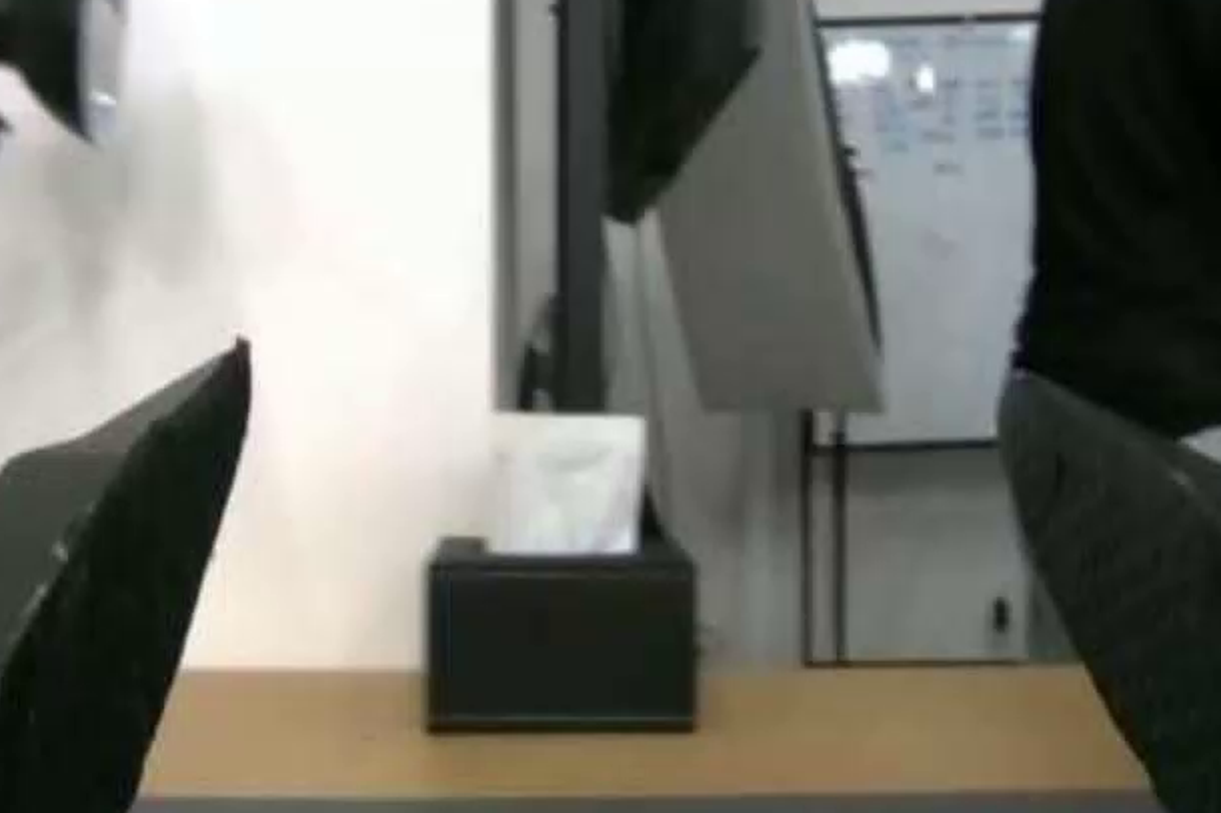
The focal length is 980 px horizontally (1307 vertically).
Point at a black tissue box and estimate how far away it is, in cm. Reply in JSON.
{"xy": [545, 647], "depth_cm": 69.5}
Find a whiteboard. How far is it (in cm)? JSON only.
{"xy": [931, 91], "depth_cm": 268.5}
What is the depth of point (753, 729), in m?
0.697
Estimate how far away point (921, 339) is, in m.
2.706
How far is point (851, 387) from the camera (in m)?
1.876
